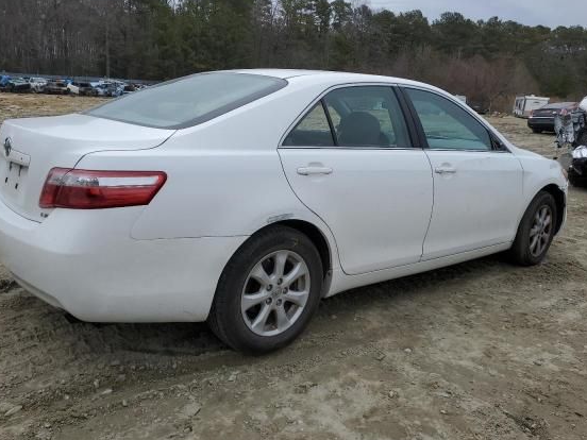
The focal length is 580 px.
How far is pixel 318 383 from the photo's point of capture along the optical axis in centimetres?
301

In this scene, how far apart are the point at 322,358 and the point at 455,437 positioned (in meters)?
0.86

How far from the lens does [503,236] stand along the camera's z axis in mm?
4671

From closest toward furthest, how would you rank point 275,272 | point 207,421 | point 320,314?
1. point 207,421
2. point 275,272
3. point 320,314

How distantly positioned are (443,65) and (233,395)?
82.5 m

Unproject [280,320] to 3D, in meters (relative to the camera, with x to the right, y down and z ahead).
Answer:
(-0.07, 0.56, 3.22)

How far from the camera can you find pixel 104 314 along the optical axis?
8.68 feet

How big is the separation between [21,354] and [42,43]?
84252 millimetres

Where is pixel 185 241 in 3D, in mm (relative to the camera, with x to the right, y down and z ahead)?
(-505, 102, 2702)

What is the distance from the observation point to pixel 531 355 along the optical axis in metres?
3.50

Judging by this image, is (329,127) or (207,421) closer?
(207,421)

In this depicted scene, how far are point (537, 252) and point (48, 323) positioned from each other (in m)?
4.02

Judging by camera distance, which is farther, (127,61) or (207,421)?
(127,61)

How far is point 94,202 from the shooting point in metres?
2.51

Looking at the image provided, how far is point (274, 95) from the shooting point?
322cm

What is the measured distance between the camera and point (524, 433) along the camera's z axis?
8.98 feet

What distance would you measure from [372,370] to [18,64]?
83330 millimetres

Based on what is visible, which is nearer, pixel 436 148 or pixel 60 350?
pixel 60 350

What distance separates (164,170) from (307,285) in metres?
1.10

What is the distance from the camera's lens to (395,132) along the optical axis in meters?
3.81

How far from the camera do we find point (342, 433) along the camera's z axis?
262 cm

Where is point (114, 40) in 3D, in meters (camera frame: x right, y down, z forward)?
(-23.73, -23.73, 75.91)

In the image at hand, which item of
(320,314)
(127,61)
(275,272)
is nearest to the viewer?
(275,272)
